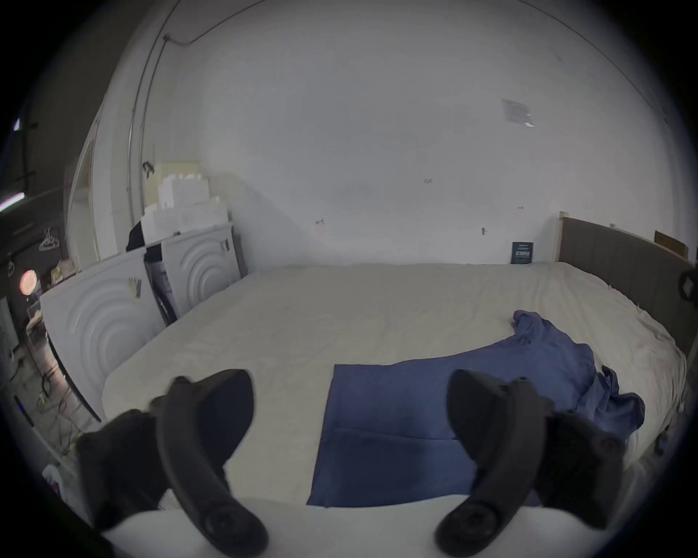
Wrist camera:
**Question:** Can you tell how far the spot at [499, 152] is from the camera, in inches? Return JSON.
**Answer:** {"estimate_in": 33.4}

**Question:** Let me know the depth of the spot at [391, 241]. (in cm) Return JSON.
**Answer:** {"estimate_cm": 117.0}

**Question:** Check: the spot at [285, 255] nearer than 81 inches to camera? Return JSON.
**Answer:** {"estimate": true}

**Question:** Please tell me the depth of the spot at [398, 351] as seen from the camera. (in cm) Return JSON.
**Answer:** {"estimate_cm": 46.1}

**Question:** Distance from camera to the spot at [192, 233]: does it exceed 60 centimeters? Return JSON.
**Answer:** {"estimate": true}

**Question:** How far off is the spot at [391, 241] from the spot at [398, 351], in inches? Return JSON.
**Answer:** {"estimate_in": 32.3}

